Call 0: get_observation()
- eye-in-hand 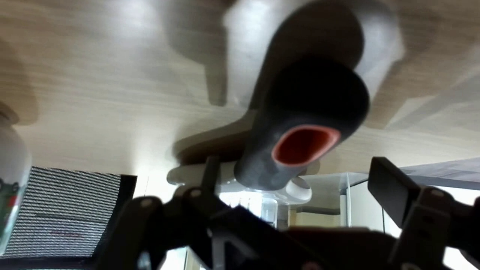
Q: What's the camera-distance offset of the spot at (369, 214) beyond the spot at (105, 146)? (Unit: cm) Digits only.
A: 339.7
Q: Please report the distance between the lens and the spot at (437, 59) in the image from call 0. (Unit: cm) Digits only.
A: 8.9
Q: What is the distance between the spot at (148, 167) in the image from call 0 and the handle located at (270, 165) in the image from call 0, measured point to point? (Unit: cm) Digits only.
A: 23.1
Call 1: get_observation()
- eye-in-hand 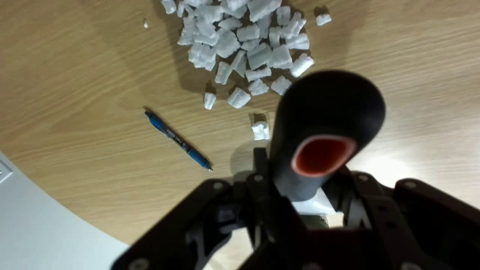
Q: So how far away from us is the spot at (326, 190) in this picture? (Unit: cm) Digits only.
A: 14.7
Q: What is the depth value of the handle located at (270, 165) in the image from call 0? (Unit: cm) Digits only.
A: 12.3
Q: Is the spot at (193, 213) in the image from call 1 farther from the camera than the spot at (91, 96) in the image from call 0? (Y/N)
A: N
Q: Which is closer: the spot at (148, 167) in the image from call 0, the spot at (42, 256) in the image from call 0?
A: spot at (148, 167) in the image from call 0
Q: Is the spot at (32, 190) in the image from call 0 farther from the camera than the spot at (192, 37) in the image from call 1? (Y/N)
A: Y
